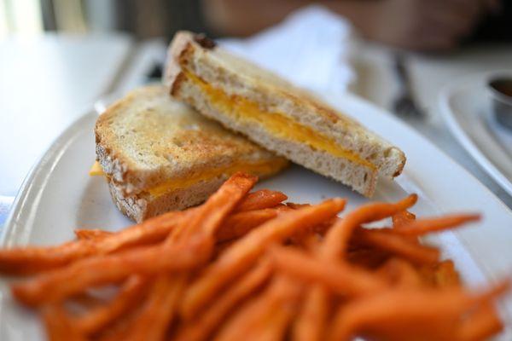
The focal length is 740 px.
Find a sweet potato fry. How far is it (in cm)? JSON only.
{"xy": [111, 270], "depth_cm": 31.1}
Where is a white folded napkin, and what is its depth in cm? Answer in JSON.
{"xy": [304, 49], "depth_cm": 66.1}
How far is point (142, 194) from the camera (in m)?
0.387
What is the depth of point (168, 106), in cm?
46.4
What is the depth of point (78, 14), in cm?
88.0
